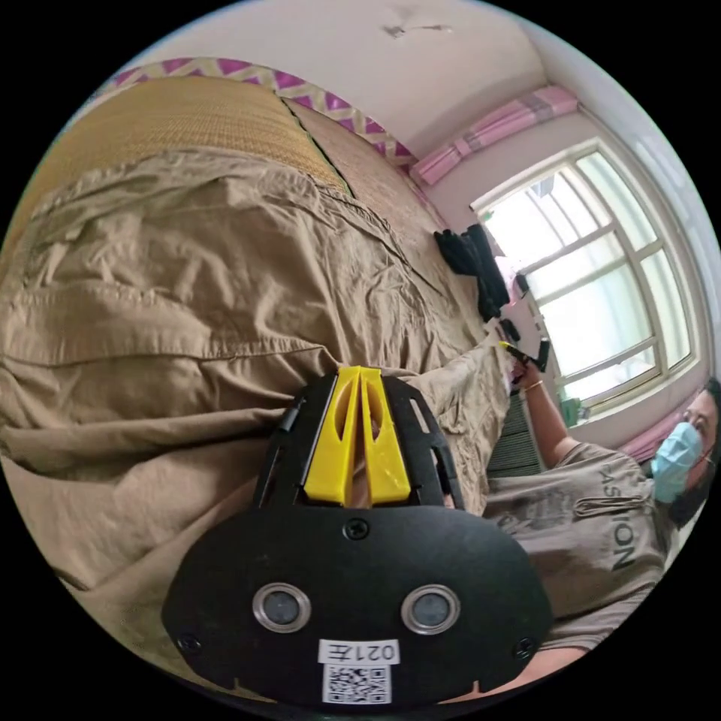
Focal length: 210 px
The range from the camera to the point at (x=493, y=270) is 1.0 m.
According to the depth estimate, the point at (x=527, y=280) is 2.1 m from the camera.
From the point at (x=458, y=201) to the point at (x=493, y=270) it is 2.1 m.
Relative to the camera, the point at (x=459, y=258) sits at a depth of 1.0 m.
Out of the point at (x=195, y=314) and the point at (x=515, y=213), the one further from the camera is the point at (x=515, y=213).
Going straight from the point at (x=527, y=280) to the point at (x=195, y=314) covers 3.2 m.
